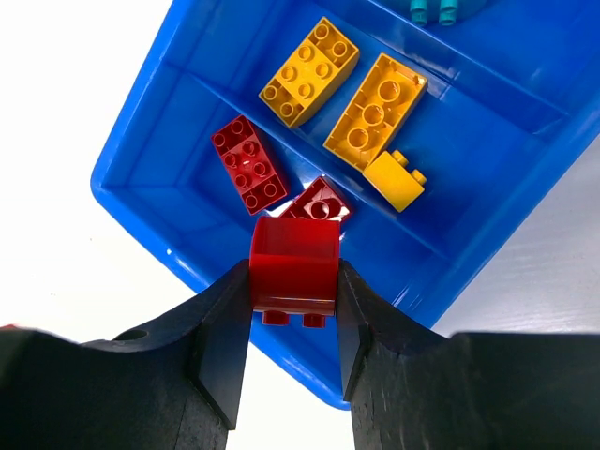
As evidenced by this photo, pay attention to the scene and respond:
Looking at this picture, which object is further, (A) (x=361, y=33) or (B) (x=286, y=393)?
(B) (x=286, y=393)

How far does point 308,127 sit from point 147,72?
10.5 cm

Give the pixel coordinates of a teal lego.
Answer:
(431,9)

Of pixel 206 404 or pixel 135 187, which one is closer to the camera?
pixel 206 404

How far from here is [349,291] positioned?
4.32 inches

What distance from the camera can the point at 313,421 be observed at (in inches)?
10.94

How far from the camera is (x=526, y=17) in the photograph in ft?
0.686

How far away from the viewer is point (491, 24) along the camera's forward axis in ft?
0.706

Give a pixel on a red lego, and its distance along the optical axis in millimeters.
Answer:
[293,261], 132 millimeters

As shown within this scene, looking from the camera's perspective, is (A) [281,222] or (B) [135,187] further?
(B) [135,187]

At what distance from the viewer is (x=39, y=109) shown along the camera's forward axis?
335mm

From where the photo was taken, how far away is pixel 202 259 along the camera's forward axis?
0.692 ft

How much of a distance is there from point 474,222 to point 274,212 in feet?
0.442

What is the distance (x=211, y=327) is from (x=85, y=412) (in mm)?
41

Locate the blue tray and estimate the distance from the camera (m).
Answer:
[178, 202], 0.257 m

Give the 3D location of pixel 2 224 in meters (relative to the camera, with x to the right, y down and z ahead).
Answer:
(-0.305, 0.002, 0.363)

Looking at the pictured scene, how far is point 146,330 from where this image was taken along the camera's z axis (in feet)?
0.261

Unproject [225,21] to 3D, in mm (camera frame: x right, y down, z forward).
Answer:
(-48, -116, 210)

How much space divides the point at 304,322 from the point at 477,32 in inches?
7.81

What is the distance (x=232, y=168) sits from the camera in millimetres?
254
